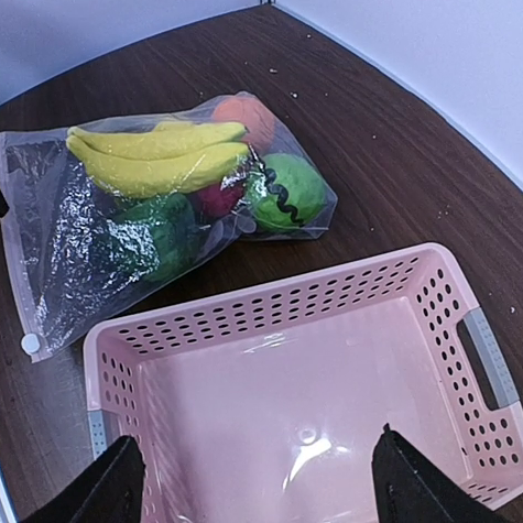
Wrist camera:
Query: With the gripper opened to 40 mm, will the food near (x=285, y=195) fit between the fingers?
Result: nope
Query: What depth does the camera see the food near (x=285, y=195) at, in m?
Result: It's roughly 0.331 m from the lens.
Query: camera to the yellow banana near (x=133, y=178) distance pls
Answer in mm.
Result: The depth is 313 mm.
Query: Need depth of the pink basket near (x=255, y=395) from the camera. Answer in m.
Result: About 0.305 m.
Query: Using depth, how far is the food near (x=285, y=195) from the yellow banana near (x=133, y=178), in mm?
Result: That's roughly 136 mm.
